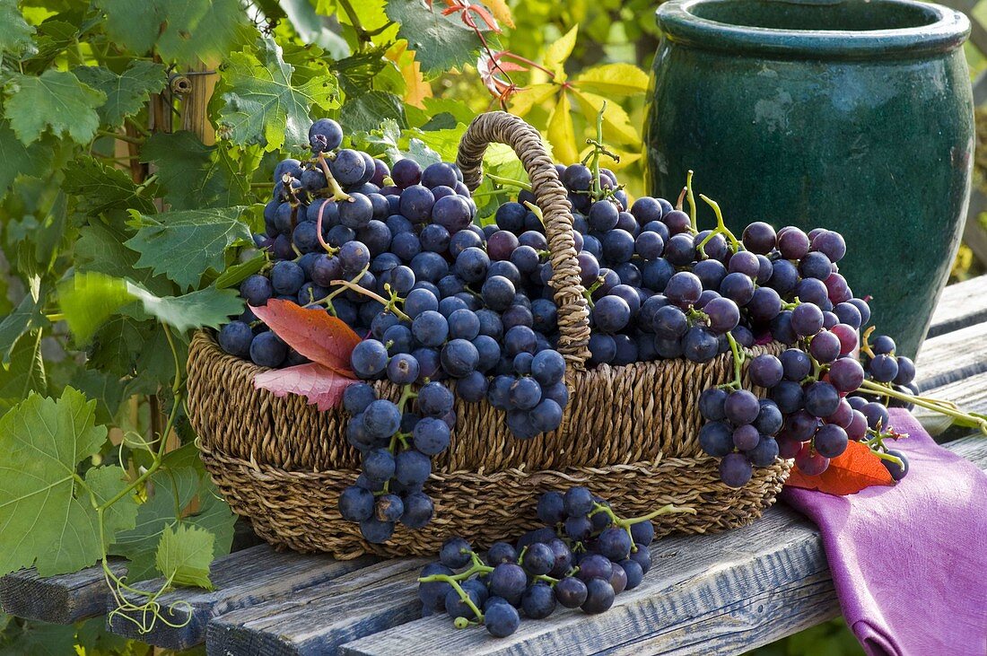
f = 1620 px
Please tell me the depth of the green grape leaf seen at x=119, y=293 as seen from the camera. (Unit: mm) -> Somewhere near 1010 mm.
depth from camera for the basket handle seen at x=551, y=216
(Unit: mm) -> The camera is 1031 mm from the basket handle seen at x=551, y=216.
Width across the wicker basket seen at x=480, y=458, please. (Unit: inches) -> Close to 13.9 in.
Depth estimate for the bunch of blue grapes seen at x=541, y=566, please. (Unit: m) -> Its depth is about 0.993 m.
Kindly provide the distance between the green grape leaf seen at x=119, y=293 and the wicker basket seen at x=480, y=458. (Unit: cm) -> roughly 24.8 cm
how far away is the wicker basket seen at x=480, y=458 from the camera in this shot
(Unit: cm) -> The depth is 103.1 cm.
